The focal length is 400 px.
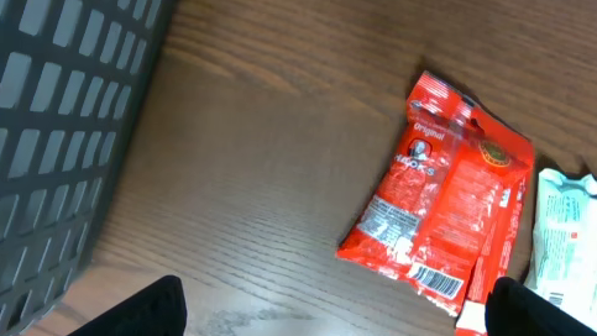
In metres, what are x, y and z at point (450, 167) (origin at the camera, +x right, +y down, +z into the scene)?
(0.116, -0.001, 0.297)

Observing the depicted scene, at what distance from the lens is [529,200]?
325 mm

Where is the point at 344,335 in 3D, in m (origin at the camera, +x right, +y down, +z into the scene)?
(0.040, 0.144, 0.347)

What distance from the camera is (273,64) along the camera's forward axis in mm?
346

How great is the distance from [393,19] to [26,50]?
0.852 feet

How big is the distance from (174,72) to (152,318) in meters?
0.301

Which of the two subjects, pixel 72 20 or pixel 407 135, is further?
pixel 407 135

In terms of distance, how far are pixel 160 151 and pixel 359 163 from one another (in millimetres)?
173

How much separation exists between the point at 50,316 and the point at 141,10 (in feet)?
0.913

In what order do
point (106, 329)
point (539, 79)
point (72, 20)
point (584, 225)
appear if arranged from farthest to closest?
point (539, 79) > point (584, 225) > point (72, 20) > point (106, 329)

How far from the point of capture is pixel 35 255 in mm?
262

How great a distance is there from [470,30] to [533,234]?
0.587 feet

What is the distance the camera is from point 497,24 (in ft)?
1.063

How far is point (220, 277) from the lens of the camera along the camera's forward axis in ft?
1.172

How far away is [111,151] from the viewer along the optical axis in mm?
319

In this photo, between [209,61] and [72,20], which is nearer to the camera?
[72,20]

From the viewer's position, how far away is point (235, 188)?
35.3cm

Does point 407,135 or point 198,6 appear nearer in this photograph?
point 407,135

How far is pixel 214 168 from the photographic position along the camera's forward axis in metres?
0.354

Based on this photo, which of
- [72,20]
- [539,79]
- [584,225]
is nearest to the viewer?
[72,20]

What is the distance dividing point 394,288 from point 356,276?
3.5cm

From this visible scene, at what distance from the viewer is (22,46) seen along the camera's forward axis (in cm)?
19.0

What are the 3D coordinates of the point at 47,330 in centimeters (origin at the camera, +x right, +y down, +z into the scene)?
(-22.0, 14.3, 37.5)
